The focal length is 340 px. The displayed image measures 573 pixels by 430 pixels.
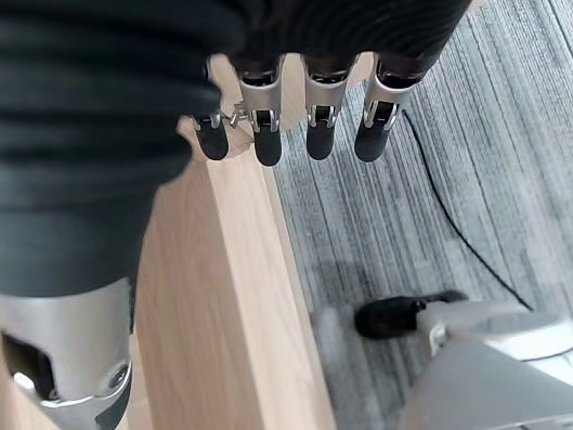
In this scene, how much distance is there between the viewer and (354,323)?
2.008ft

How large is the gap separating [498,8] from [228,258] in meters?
0.623

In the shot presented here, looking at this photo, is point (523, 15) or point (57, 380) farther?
point (523, 15)

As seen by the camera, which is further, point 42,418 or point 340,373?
point 340,373

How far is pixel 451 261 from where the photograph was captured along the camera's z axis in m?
0.589

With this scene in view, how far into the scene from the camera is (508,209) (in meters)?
0.579

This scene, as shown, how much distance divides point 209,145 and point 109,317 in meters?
0.116

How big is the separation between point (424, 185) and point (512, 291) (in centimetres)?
21.3

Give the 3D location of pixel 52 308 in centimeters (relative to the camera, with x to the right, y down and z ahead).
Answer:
(-4.2, 1.7, 5.6)

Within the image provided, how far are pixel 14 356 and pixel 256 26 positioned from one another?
0.263 ft

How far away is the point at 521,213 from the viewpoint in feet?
1.882

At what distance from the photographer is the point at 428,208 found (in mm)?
608

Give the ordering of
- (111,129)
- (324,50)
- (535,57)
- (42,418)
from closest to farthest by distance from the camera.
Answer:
(111,129)
(324,50)
(42,418)
(535,57)

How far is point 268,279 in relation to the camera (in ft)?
1.924

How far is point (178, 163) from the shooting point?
6.4 cm

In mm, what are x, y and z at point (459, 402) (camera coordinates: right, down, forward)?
(108, 117, 218)

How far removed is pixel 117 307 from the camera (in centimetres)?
6.7

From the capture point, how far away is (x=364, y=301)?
2.013ft

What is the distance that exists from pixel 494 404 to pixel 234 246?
46.2 centimetres

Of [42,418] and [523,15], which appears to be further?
[523,15]

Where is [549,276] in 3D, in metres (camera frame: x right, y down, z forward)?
(0.399, 0.095, 0.553)

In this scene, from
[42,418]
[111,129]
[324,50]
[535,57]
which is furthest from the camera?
[535,57]

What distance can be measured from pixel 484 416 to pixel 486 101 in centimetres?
55.7
